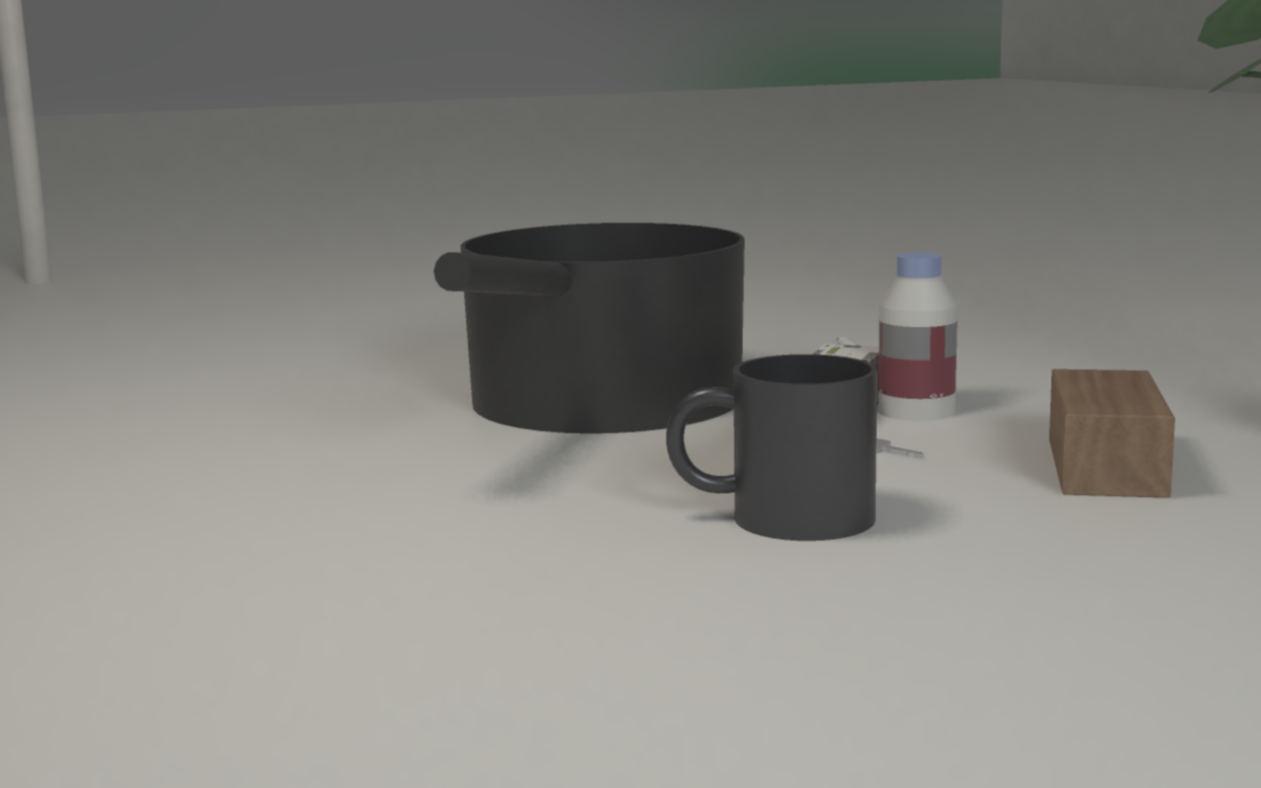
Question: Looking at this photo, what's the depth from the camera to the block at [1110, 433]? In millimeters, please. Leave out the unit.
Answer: 889

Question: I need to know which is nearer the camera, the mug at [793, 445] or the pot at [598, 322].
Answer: mug

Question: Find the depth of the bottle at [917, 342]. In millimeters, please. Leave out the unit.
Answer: 1060

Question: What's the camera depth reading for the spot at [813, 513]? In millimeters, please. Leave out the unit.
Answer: 831

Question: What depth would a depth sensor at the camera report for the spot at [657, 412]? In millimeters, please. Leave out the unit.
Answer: 1062

